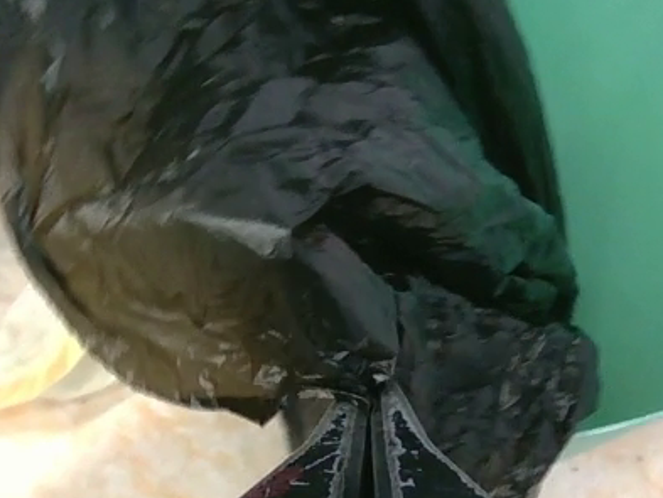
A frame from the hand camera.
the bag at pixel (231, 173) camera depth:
16.0 centimetres
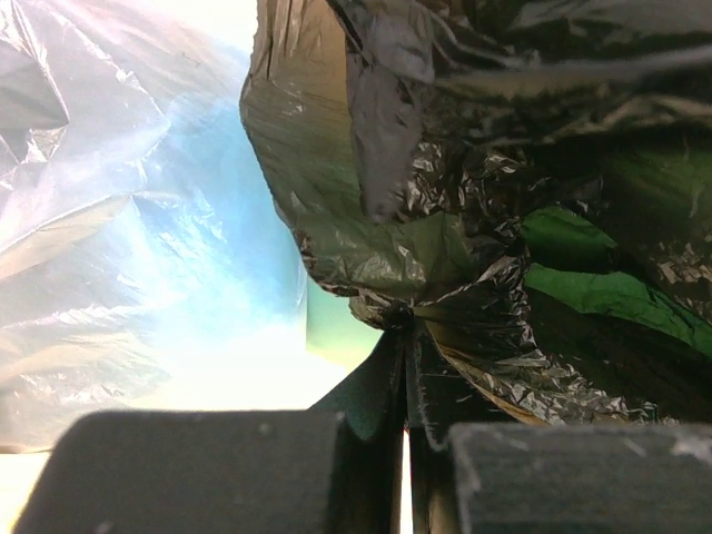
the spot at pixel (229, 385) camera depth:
26.4 centimetres
